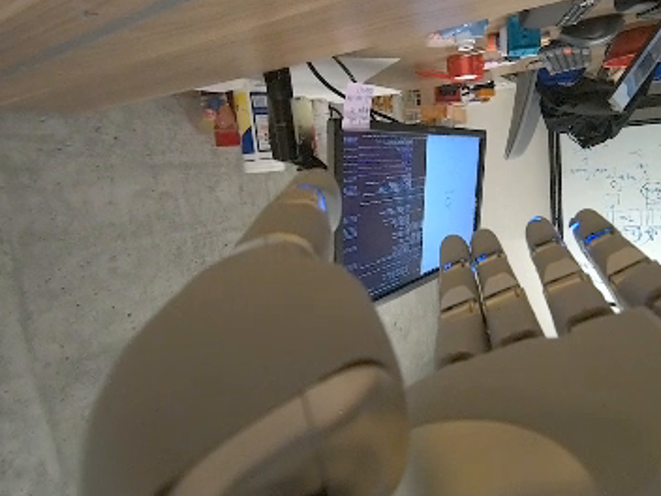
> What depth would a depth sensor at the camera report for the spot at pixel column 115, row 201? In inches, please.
The z-distance from the camera to the spot at pixel column 115, row 201 is 46.4 in.
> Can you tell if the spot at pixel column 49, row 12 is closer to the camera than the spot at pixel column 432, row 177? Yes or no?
yes
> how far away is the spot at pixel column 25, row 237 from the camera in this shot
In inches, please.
The camera is separated from the spot at pixel column 25, row 237 by 41.8 in.
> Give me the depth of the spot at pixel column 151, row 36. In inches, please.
In camera coordinates, the spot at pixel column 151, row 36 has a depth of 21.7 in.
